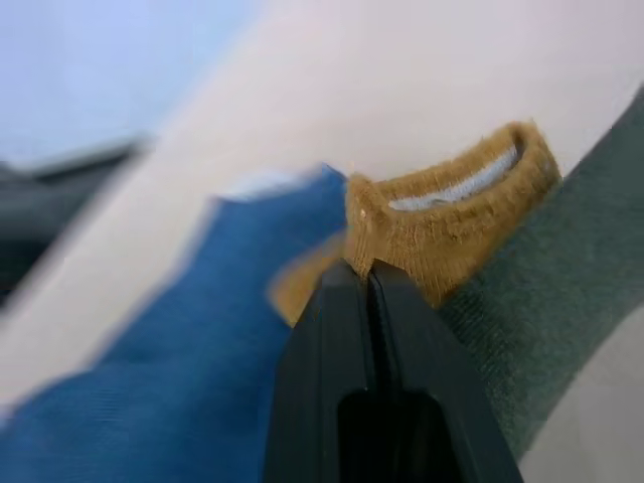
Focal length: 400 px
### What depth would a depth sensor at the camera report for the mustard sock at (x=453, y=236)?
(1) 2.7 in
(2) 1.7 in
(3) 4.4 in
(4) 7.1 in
3

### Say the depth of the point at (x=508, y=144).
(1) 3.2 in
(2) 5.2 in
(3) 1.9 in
2

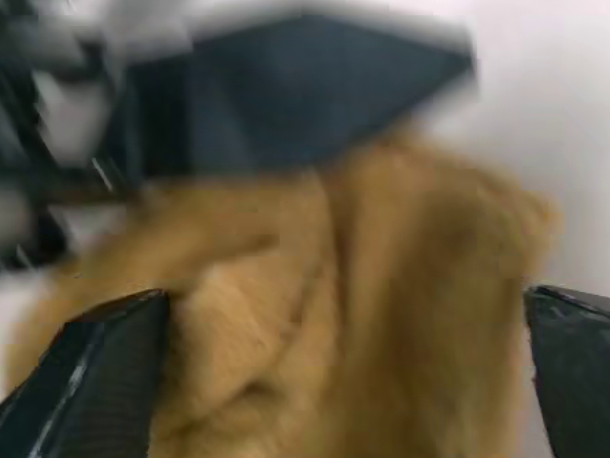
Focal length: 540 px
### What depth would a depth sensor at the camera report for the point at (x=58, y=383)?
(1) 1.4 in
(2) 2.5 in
2

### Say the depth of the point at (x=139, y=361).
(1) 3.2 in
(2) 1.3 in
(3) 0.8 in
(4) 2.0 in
1

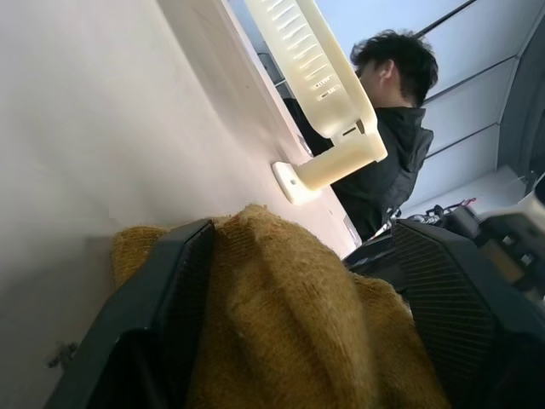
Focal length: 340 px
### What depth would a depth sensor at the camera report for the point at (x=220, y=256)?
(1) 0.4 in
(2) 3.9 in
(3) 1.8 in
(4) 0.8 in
2

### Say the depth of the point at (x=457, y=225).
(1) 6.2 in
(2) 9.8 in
1

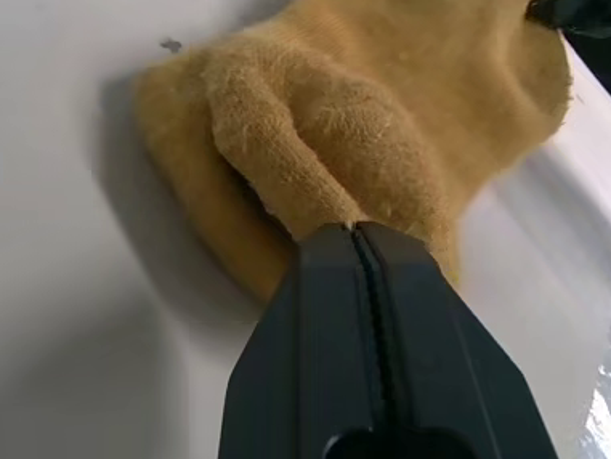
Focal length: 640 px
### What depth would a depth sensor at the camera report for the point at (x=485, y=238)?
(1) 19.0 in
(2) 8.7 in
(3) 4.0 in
2

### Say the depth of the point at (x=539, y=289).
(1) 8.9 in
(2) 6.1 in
1

